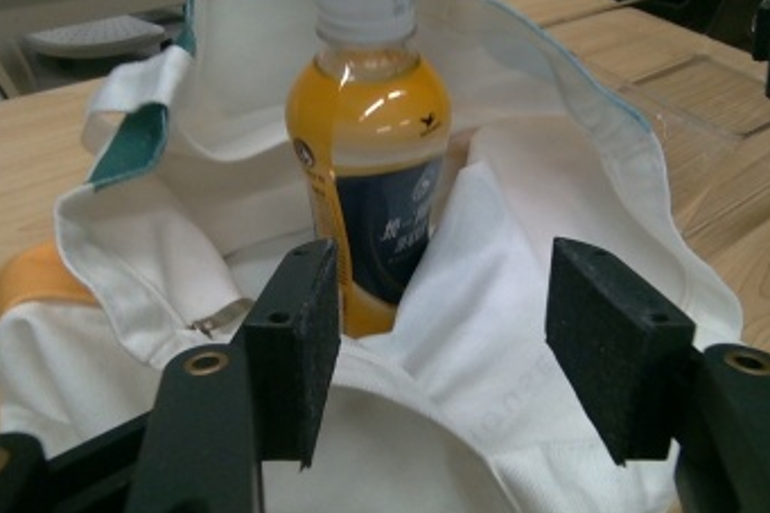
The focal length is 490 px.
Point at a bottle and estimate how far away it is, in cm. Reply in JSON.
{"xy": [366, 102], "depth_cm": 15.7}
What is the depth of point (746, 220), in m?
0.32
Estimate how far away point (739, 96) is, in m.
0.43
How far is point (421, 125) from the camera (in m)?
0.16
